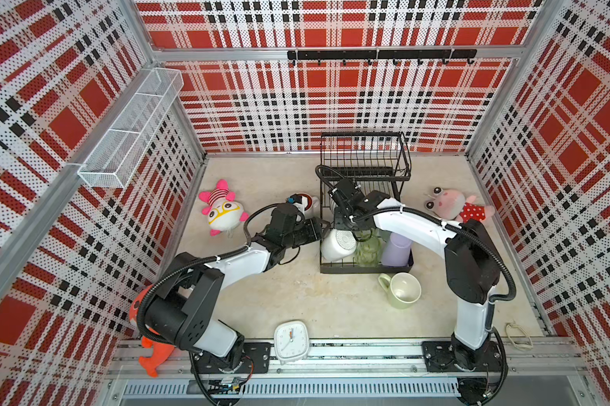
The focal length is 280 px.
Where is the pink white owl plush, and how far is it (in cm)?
(225, 214), 95.5 cm
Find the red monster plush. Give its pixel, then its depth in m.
(161, 352), 0.740 m
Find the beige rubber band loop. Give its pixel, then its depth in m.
(528, 347), 0.739 m
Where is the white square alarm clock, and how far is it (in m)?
(292, 341), 0.753 m
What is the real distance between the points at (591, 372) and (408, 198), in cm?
66.0
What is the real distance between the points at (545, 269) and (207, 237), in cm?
108.2
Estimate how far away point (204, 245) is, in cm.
96.7
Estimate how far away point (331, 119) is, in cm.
116.4
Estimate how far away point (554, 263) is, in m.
0.831
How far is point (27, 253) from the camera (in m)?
0.514
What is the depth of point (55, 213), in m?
0.565
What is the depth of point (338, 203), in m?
0.724
